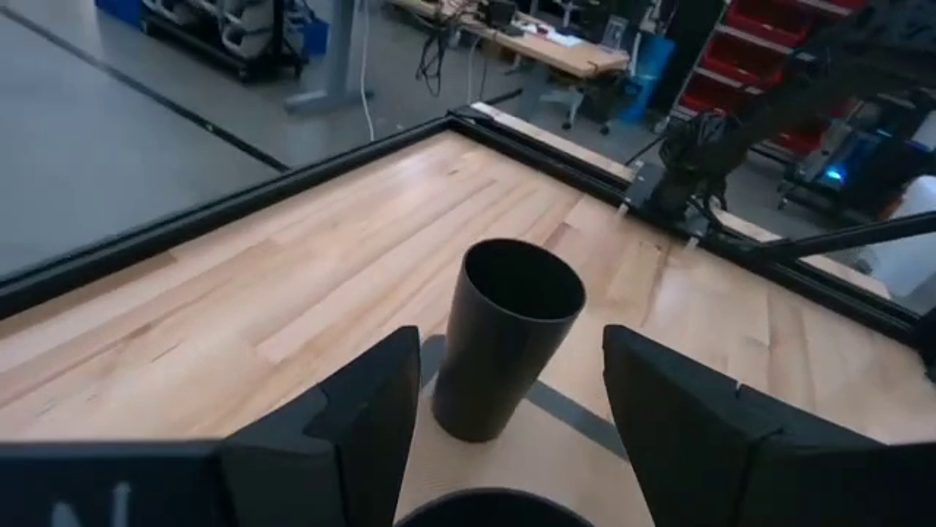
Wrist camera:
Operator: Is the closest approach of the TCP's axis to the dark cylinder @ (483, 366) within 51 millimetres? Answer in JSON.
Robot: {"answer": false}
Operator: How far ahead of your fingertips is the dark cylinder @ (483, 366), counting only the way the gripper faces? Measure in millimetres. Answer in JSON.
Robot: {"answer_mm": 149}
